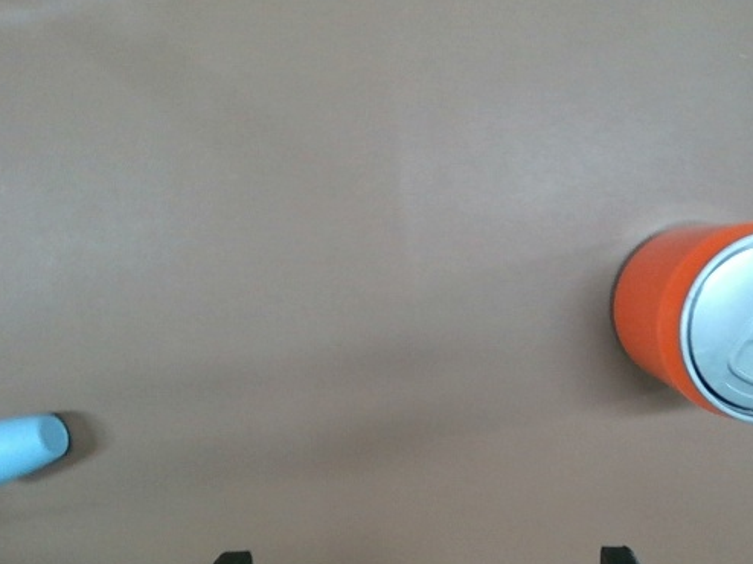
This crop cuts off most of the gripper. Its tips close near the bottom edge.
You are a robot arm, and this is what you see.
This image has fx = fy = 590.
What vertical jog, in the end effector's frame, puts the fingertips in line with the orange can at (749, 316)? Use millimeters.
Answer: up: 43 mm
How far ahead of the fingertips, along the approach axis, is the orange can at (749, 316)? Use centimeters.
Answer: 33.3 cm
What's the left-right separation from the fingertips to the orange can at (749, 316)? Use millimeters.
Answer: right: 250 mm
